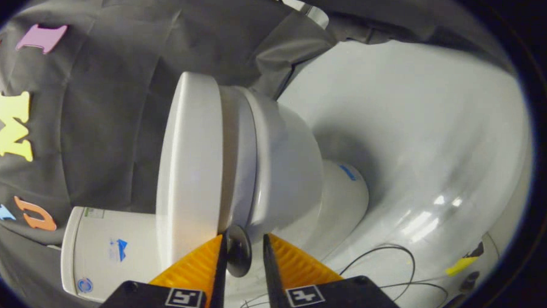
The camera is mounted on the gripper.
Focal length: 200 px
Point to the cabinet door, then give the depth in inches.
not in frame
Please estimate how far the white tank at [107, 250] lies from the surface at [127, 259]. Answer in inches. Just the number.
2.5
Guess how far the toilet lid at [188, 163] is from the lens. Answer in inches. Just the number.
4.4
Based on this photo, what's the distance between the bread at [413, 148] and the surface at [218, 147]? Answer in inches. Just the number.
not found
